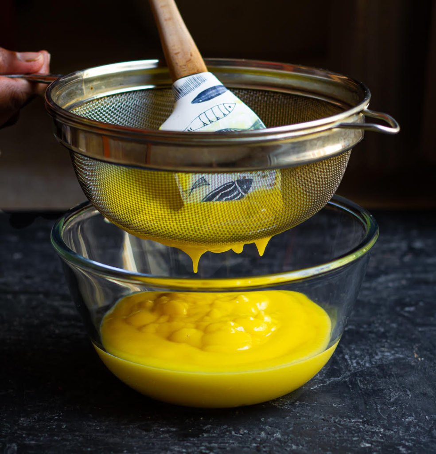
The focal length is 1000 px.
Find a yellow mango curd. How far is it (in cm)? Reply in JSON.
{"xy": [215, 345], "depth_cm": 60.8}
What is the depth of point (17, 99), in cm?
68.4
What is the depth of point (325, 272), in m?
0.59
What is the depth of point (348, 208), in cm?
69.6
